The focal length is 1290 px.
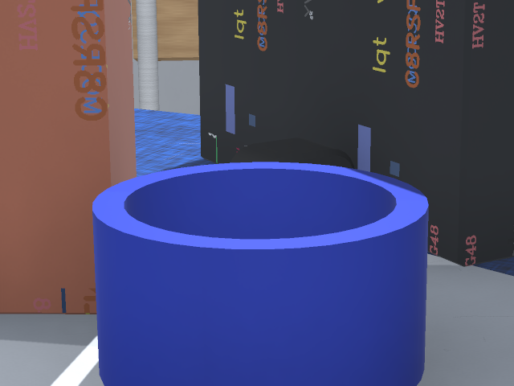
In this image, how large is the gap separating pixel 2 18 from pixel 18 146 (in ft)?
0.129

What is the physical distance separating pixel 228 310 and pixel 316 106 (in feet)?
0.717

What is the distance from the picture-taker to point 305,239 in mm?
325

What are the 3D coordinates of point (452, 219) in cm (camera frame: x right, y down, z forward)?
(6.9, 1.0, 45.8)

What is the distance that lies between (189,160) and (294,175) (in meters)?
0.231

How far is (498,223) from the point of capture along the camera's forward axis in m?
0.460

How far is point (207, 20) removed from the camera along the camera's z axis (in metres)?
0.601

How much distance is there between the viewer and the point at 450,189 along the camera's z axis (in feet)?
1.498

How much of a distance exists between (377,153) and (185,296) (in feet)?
0.611

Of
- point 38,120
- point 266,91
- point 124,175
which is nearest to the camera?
point 38,120

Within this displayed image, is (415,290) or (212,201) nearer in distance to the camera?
(415,290)

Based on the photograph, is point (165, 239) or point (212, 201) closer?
point (165, 239)

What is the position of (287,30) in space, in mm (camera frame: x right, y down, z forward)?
(13, -67, 539)

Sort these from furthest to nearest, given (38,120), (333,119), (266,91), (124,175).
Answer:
(266,91), (333,119), (124,175), (38,120)

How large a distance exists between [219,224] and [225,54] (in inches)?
8.00

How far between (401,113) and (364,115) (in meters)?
0.025

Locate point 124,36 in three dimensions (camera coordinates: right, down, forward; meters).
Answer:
(-0.044, -0.052, 0.429)

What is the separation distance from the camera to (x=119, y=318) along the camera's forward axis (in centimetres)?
34.1

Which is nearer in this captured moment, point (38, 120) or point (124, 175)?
point (38, 120)

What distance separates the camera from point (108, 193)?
371 millimetres

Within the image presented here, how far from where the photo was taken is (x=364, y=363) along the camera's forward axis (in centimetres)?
33.3

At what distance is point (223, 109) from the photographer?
59.9 cm

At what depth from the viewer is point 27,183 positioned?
1.320 feet
